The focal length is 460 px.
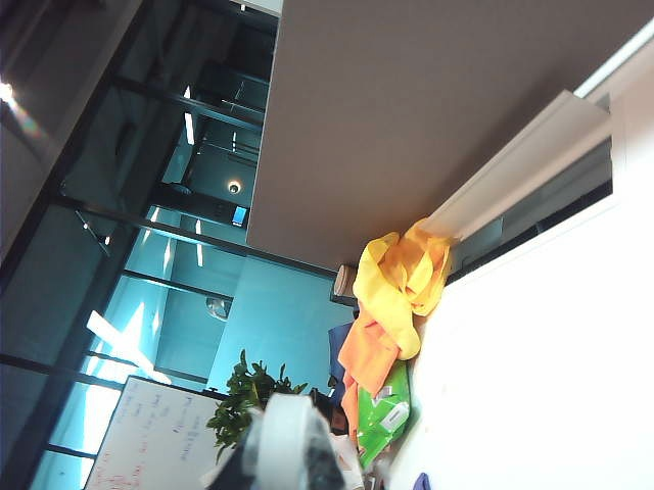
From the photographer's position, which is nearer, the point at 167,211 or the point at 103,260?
the point at 103,260

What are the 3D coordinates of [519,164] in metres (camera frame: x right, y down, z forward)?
(0.225, -0.095, 0.563)

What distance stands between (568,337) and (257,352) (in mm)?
2685

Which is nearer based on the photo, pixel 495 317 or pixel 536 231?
pixel 536 231

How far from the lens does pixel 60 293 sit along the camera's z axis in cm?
354.8

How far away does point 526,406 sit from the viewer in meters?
0.467

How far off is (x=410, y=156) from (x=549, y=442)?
0.391 metres

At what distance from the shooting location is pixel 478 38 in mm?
456

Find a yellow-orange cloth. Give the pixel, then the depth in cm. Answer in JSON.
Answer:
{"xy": [399, 287], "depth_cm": 79.8}

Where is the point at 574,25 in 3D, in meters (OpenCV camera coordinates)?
(0.220, -0.199, 0.425)

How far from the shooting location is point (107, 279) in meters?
4.146

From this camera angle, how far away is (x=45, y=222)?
315.6 cm

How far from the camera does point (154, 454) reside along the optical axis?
225.3 centimetres

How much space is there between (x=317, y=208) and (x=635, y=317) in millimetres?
569

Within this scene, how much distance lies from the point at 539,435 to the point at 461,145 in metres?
0.356

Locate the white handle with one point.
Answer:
[291, 444]

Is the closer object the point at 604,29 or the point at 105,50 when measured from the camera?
the point at 604,29

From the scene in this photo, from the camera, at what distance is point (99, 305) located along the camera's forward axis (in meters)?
4.047

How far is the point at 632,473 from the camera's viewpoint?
0.329 meters
